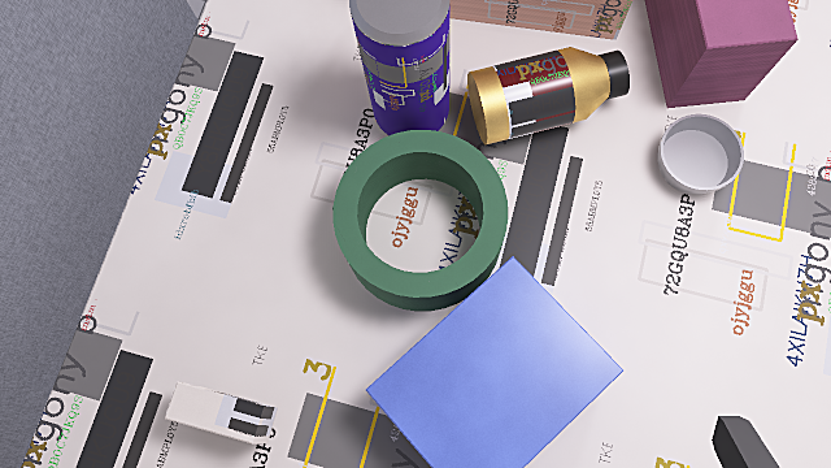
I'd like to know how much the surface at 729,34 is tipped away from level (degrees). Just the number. 0
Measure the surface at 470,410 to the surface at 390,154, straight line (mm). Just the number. 160
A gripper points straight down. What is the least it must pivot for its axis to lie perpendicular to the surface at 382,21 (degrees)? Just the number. 0
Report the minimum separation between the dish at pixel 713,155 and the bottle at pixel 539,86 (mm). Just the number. 34
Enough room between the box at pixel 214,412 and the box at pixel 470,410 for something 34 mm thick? yep
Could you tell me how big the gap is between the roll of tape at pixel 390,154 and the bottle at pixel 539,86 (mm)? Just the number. 16
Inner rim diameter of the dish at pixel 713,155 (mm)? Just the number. 49
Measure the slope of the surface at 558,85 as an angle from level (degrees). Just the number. 20
